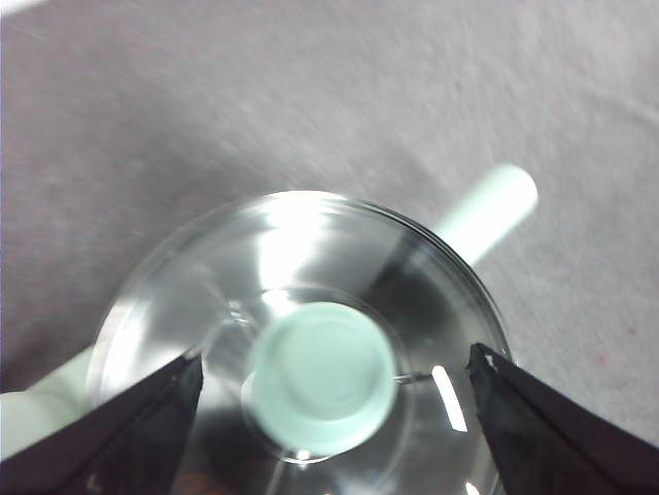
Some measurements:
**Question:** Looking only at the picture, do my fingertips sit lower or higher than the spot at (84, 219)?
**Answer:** Lower.

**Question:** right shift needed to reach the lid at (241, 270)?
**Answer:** No.

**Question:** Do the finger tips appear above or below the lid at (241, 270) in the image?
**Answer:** Below.

